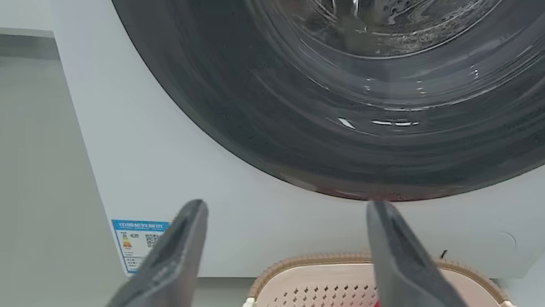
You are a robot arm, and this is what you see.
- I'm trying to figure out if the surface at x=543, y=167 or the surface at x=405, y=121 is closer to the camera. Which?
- the surface at x=405, y=121
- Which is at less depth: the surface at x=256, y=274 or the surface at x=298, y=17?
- the surface at x=298, y=17
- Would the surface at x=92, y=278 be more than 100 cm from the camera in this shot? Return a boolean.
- false
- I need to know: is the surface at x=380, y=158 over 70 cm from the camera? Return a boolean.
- false
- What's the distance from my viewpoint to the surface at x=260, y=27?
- 35.9 cm
